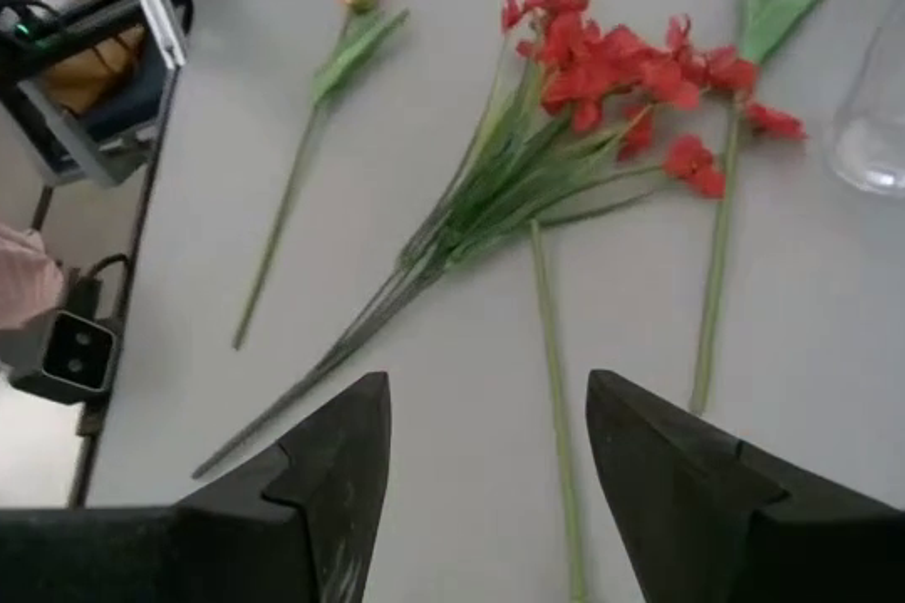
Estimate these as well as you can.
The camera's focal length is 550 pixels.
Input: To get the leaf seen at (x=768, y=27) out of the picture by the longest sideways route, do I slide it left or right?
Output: left
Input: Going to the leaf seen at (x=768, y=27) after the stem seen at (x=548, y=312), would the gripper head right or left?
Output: right
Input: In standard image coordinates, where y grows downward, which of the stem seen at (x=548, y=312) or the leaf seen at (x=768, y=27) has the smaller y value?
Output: the leaf
